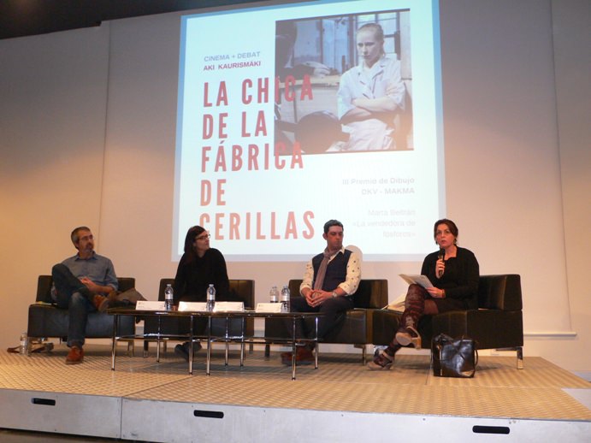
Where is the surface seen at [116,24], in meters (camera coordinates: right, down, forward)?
(-1.84, -2.03, 6.12)

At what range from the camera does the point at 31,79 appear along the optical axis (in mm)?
6383

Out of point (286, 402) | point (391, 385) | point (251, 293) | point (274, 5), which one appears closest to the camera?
point (286, 402)

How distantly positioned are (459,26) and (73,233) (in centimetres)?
368

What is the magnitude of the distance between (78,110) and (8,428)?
409 cm

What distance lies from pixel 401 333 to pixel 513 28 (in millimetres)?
3004

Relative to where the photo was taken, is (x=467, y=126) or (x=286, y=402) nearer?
(x=286, y=402)

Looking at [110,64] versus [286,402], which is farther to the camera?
[110,64]

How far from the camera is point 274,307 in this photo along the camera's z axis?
134 inches

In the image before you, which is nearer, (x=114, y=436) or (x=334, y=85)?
(x=114, y=436)

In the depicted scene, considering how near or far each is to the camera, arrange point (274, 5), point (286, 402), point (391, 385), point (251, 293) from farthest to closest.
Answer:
point (274, 5) > point (251, 293) > point (391, 385) > point (286, 402)

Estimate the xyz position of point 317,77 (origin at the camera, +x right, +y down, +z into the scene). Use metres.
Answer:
(0.20, -1.31, 5.39)

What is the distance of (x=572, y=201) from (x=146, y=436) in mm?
3858

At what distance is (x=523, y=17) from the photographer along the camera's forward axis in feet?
16.6

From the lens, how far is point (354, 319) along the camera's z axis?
13.7ft

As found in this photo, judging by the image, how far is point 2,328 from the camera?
20.0 feet

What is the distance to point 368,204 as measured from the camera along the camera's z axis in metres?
5.12

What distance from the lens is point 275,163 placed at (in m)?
5.39

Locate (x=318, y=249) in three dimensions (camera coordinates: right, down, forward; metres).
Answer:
(0.20, 0.24, 5.19)

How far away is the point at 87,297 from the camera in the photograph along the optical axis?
4242mm

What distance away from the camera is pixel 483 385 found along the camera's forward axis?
9.98ft

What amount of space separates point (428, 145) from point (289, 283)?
167 centimetres

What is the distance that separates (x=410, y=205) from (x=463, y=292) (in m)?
1.41
